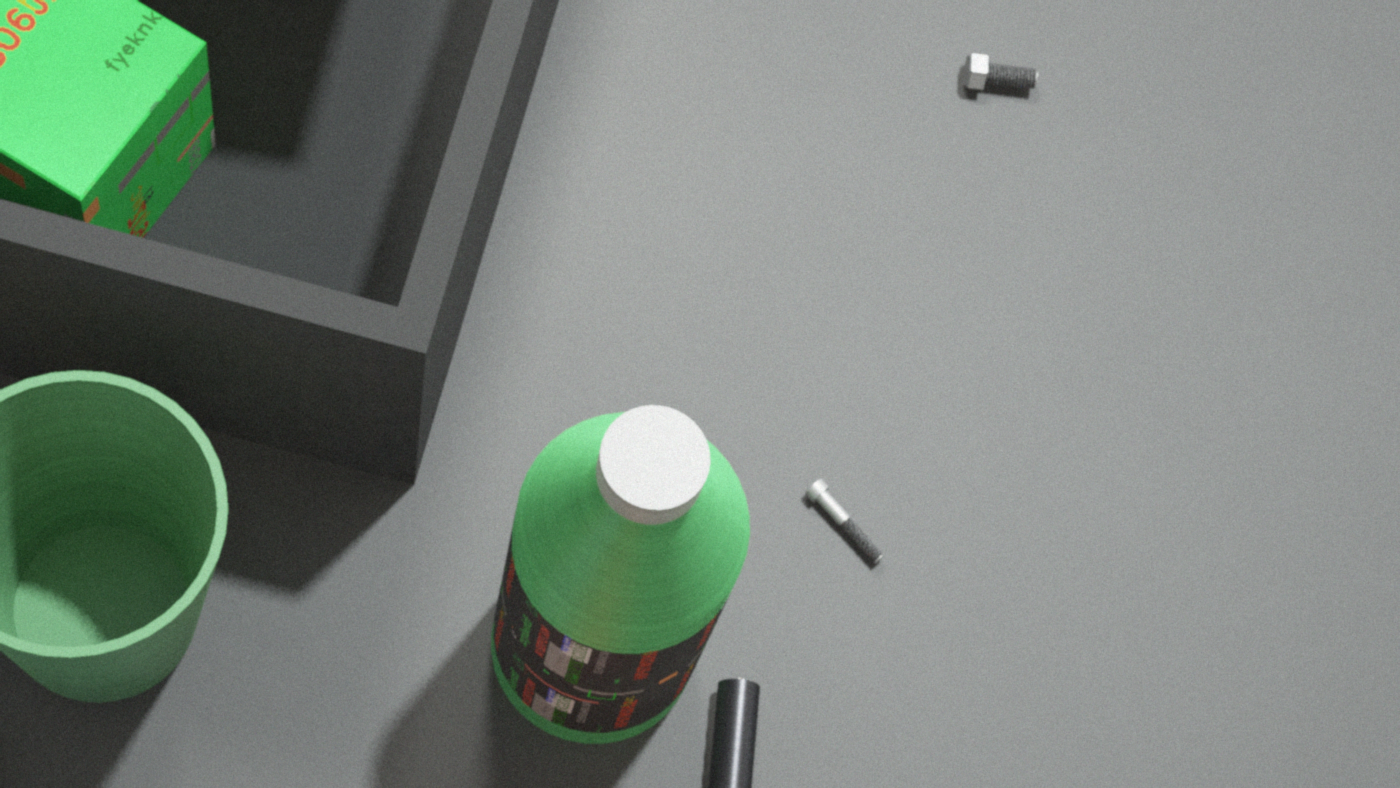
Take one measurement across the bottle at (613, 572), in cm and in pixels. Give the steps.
Actual size ≈ 6.7 cm
Edges: (507, 551), (728, 596)
Size in pixels = √((728 - 507)² + (596 - 551)²) = 226 px
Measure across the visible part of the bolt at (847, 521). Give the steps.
Actual size ≈ 3.5 cm
Edges: (811, 485), (883, 556)
Size in pixels = √((883 - 811)² + (556 - 485)²) = 101 px
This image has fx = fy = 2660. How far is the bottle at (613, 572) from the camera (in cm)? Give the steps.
Depth = focal length · actual size / size in pixels = 2660 · 6.7 / 226 = 78.9 cm
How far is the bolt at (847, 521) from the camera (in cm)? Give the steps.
Depth = focal length · actual size / size in pixels = 2660 · 3.5 / 101 = 92.2 cm
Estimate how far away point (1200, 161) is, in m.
0.991
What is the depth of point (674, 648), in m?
0.785
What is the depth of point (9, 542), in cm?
85.2
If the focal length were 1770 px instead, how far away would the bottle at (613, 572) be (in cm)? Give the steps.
Depth = focal length · actual size / size in pixels = 1770 · 6.7 / 226 = 52.5 cm
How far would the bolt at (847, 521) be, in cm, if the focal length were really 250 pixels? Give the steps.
Depth = focal length · actual size / size in pixels = 250 · 3.5 / 101 = 8.7 cm
